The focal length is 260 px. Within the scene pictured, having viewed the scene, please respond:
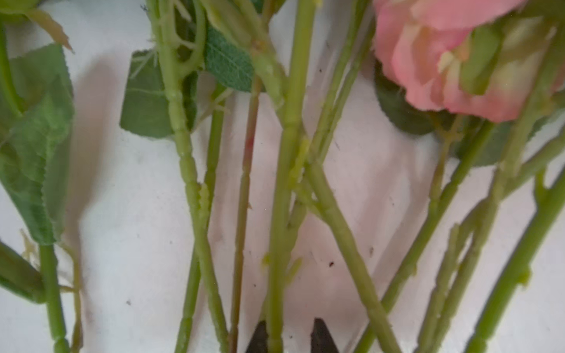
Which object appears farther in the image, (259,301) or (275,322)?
(259,301)

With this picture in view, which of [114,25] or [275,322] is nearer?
[275,322]

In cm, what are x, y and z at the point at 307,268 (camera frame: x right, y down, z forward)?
(1.1, 3.7, 11.0)

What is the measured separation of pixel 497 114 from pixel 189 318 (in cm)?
13.7

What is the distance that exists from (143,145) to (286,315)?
0.095 metres

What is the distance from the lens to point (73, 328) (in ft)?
0.370

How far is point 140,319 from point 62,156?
7.0 centimetres

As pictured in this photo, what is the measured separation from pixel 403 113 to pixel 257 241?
0.079 m

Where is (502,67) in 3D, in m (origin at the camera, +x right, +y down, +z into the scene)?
(0.070, -0.032, 0.083)

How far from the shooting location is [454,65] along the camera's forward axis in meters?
0.081

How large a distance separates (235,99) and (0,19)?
102 millimetres

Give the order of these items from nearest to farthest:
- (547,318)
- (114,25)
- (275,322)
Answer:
(275,322) → (547,318) → (114,25)

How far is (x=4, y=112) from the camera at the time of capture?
0.107 meters

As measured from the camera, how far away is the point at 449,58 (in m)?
0.080

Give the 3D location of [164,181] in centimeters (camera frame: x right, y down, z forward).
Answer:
(-5.3, 0.2, 11.8)

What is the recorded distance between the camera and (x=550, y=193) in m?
0.075

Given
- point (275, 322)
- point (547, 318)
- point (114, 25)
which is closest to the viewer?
point (275, 322)

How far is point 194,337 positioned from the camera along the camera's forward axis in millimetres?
110

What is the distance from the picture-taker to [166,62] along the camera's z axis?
0.095 m

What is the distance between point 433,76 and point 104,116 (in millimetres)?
136

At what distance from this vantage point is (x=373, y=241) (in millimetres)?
109

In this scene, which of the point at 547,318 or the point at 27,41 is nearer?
the point at 547,318

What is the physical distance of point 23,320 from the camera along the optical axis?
116 millimetres
